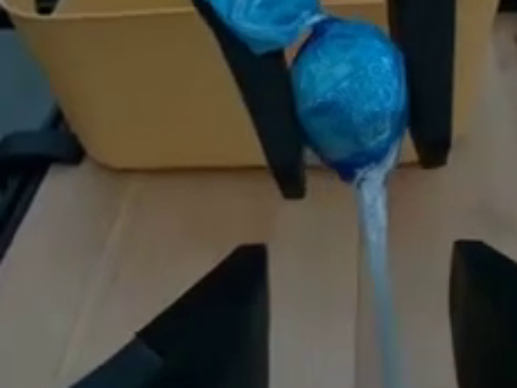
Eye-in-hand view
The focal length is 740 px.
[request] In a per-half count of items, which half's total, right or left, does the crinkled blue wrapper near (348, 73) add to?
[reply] right
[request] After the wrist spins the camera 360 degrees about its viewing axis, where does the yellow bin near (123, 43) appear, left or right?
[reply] left
